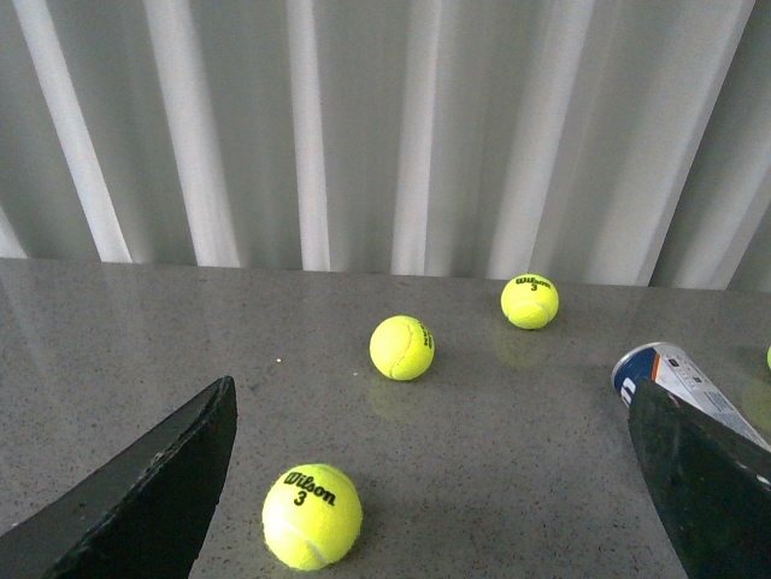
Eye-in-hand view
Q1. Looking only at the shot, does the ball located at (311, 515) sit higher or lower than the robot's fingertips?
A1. lower

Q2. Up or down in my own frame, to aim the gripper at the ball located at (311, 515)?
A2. down

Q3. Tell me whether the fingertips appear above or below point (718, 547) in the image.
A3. above

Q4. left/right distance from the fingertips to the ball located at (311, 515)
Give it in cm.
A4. 6 cm to the left

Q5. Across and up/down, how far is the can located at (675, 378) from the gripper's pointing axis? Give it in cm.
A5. 23 cm to the right, 18 cm down

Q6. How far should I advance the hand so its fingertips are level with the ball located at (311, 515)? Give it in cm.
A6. about 12 cm

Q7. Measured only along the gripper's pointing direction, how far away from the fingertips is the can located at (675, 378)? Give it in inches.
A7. about 9 in

